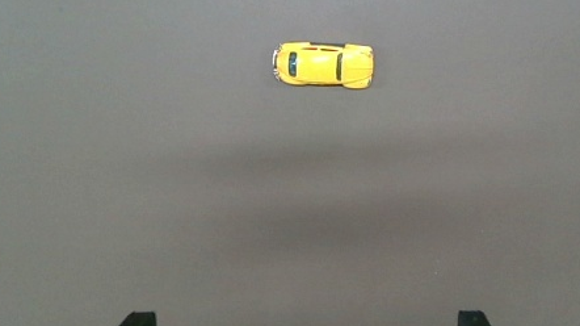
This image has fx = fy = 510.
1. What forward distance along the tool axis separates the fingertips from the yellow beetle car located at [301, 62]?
~38.5 cm
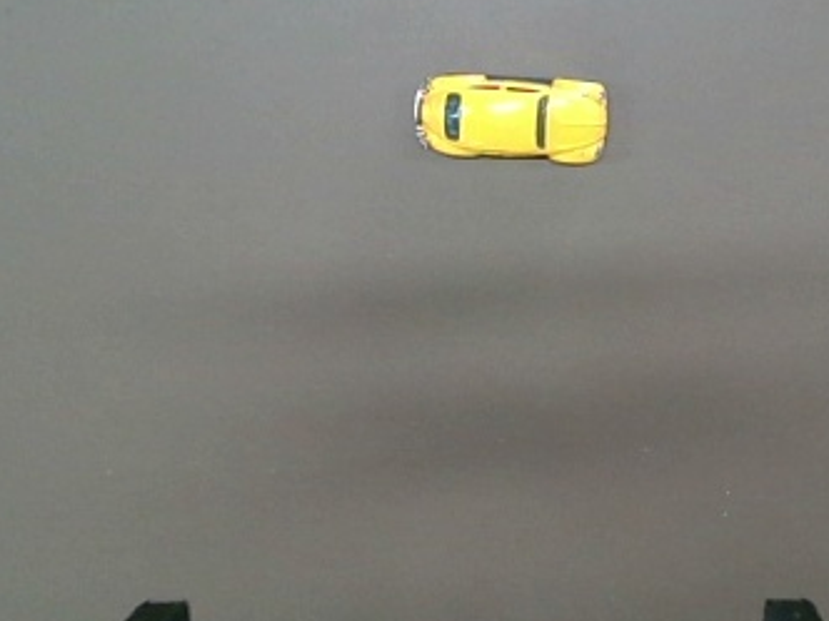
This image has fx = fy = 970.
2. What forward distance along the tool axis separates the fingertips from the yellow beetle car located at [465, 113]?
~38.3 cm
